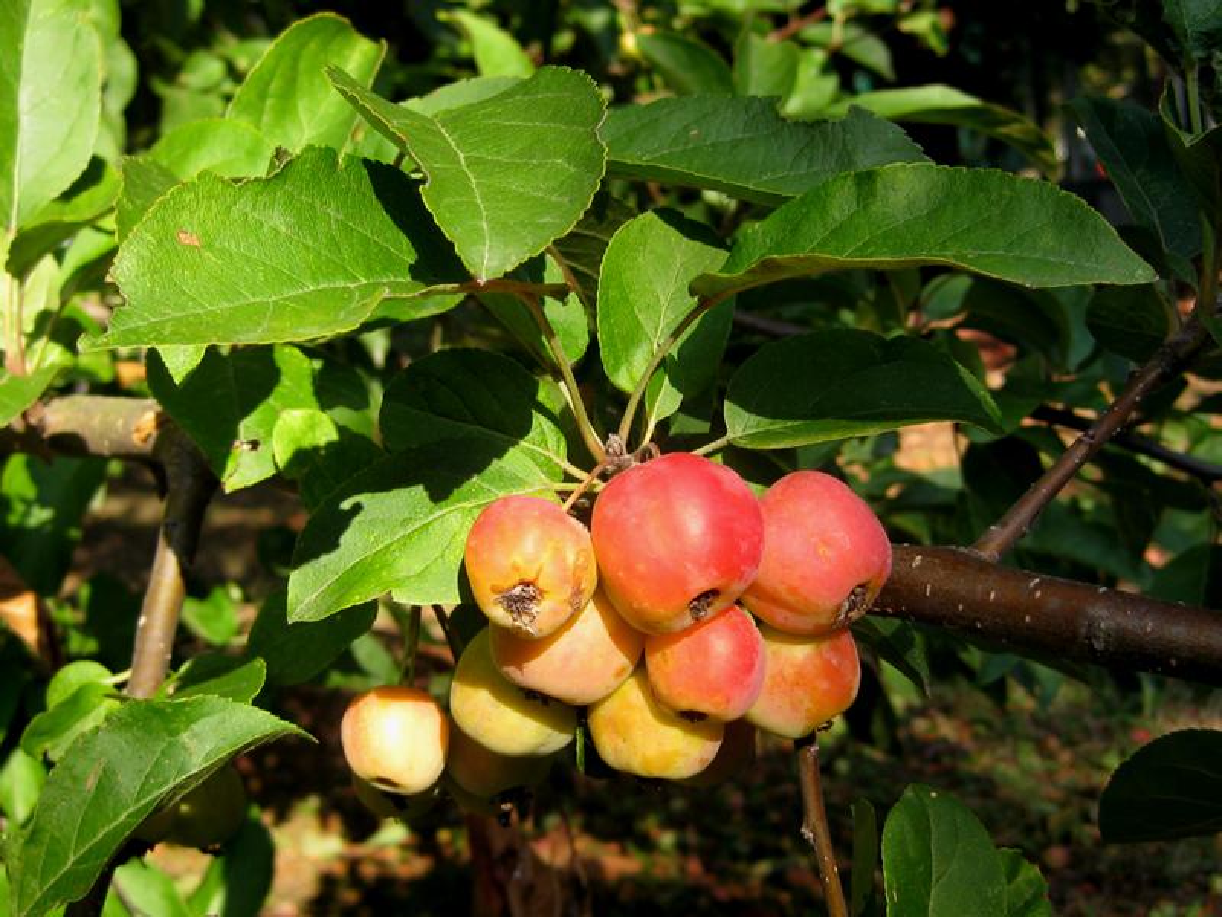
<question>Check: the cluster of fruit on twig seen at (640, 631) nearer than 20in to camera? (yes/no)</question>
<answer>Yes</answer>
<question>Check: the green leaf seen at (932, 233) nearer than 27in to camera? (yes/no)</question>
<answer>Yes</answer>
<question>Check: the crabapple fruit seen at (675, 541) nearer than 20in to camera? (yes/no)</question>
<answer>Yes</answer>
<question>Check: the twig seen at (170, 560) nearer than 10in to camera? (yes/no)</question>
<answer>No</answer>
<question>Check: the surface at (1219, 659) nearer than 6in to camera? (yes/no)</question>
<answer>No</answer>
<question>Check: the surface at (466, 367) nearer than 20in to camera? (yes/no)</question>
<answer>Yes</answer>
<question>What depth does the camera see the surface at (19, 671) at, in inches? Leave out the unit.</question>
<answer>21.6</answer>
<question>How far from the camera would you say the surface at (817, 515) is, in inches? Leave out the unit.</question>
<answer>12.0</answer>
